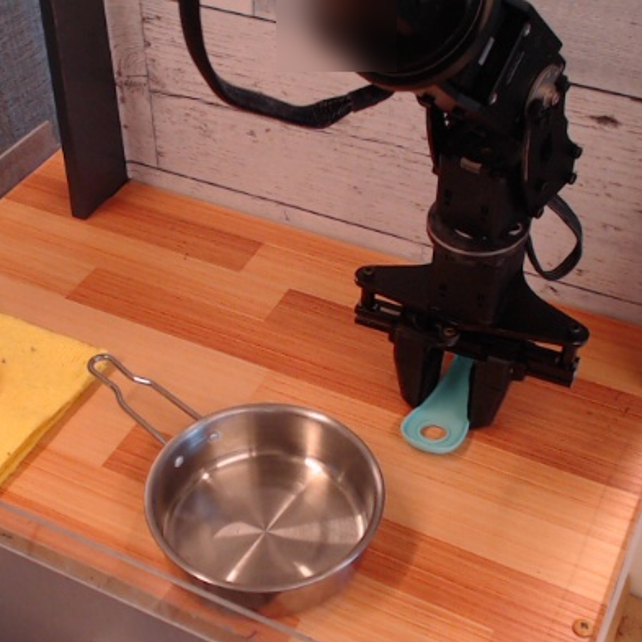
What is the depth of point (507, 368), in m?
0.425
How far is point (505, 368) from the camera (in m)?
0.425
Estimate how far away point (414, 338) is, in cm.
44.0
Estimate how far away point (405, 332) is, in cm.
44.1
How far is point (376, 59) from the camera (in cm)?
28.0
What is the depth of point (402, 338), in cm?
44.4
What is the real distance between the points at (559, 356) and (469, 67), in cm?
15.7
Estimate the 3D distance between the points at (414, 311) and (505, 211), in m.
0.078
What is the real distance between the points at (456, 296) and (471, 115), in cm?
10.7
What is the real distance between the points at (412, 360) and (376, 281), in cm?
4.0
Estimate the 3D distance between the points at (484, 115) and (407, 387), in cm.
17.4
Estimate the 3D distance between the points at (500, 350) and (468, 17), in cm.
18.5
